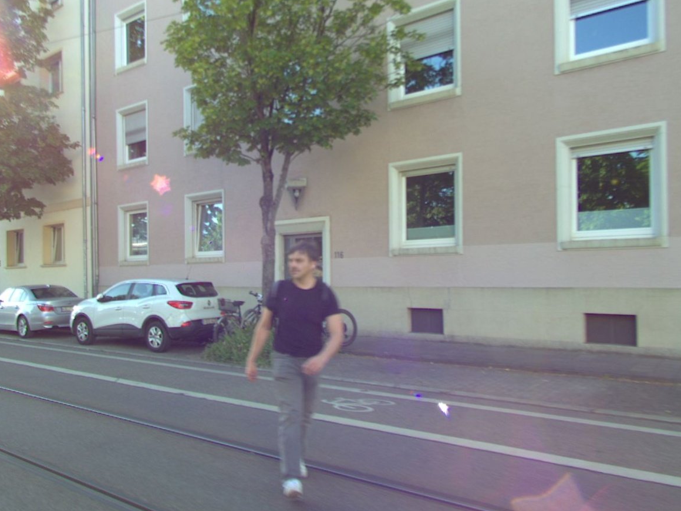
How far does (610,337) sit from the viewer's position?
11.0 meters

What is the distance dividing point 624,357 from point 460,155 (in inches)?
183

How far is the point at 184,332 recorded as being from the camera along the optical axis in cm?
1191

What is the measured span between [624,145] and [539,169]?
135cm

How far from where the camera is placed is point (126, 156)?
19.0m

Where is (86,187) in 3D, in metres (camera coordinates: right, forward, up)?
(-8.91, 19.52, 2.33)

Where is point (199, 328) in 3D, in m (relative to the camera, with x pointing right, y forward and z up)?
(-3.03, 12.23, -1.52)

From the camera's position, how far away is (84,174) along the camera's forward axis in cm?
1954

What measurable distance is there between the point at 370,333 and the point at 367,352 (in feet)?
4.51

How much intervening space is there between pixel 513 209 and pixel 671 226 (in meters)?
2.49

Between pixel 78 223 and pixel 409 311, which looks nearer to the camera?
pixel 409 311

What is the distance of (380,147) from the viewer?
13402mm

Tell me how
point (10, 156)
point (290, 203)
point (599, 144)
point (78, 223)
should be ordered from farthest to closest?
point (78, 223), point (10, 156), point (290, 203), point (599, 144)

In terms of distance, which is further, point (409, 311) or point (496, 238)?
point (409, 311)

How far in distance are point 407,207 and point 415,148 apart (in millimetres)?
1260

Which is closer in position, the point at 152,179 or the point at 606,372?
the point at 606,372

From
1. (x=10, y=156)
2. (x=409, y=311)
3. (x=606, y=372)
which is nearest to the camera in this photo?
(x=606, y=372)

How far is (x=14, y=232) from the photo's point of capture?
22.6 meters

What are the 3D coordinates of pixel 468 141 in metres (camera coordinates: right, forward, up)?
(2.51, 12.35, 2.22)

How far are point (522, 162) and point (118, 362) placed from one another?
28.8 ft

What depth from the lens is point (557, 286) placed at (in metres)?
11.3

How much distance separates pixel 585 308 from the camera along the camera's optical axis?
434 inches

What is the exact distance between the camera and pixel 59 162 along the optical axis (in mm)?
19451
